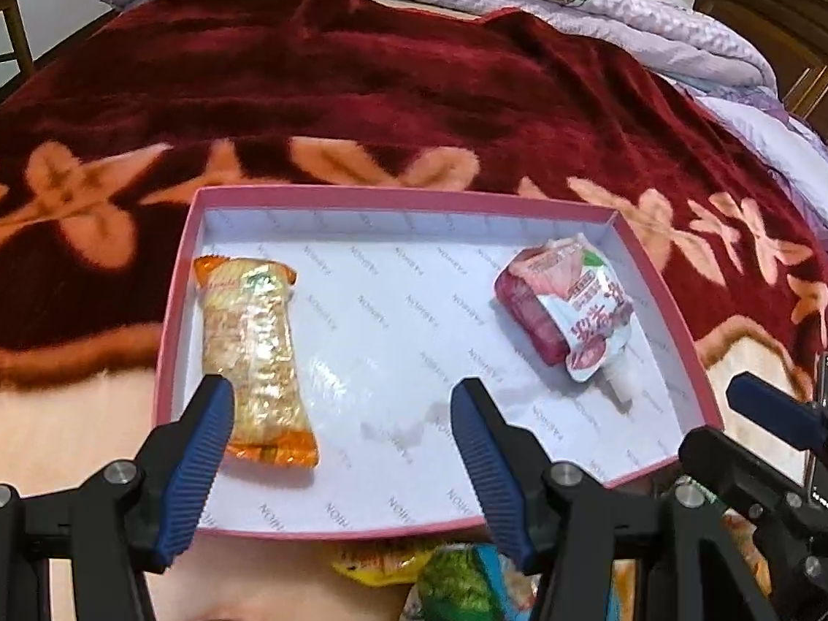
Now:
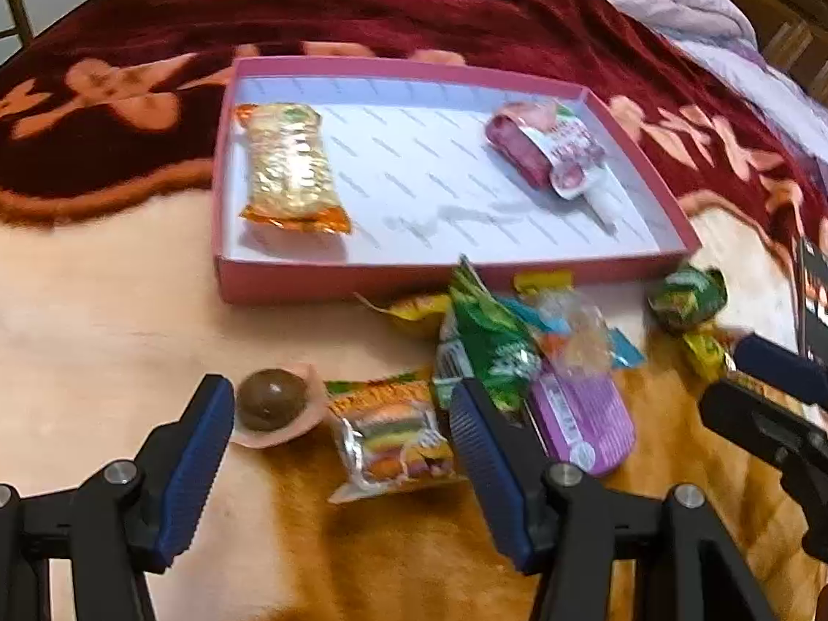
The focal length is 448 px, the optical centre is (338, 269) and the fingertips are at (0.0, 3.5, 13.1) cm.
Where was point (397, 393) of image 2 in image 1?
out of view
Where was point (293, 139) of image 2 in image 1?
[256, 325]
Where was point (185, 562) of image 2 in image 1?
out of view
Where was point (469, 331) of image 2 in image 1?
[434, 619]
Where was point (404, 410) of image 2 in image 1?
out of view
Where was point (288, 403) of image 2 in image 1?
out of view
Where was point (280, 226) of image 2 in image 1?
[233, 452]
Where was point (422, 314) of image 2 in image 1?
[387, 581]
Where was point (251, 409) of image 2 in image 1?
out of view
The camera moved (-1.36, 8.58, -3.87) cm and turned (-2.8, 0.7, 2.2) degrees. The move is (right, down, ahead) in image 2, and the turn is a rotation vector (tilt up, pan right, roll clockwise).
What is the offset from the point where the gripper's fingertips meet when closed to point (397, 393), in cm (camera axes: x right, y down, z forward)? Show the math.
Same point in image 1: out of view, so can't triangulate
Depth by eye ≈ 15.6 cm
Right of the camera ≈ 2.1 cm
Down from the camera ≈ 4.5 cm
From the fingertips = (right, down, depth) - fingertips = (2.1, 4.5, 15.6) - (0.0, 3.5, 13.1) = (2.1, 1.0, 2.5) cm
If I closed now, would that point be between the fingertips? no
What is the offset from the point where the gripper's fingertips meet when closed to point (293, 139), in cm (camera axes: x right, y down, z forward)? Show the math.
Same point in image 1: (256, 325)
Lens distortion: small
Corrected for the turn = (256, 325) rotated by (2.8, -0.7, -2.2) degrees = (253, 306)
Disparity in y = 306 - 139 = 167 px
Pixels from centre = 306 - 269 = 37 px
Depth = (focal length * move down - pixels from centre * move ahead) / disparity = (448 * 8.58 - 37 * (-3.87)) / 167 = (3843.84 - (-143.19)) / 167 = 3987.03 / 167 = 23.9 cm
Right of the camera ≈ -2.5 cm
Down from the camera ≈ -7.2 cm
From the fingertips = (right, down, depth) - fingertips = (-2.5, -7.2, 23.9) - (0.0, 3.5, 13.1) = (-2.5, -10.7, 10.8) cm
If I closed now, would that point be between the fingertips? no
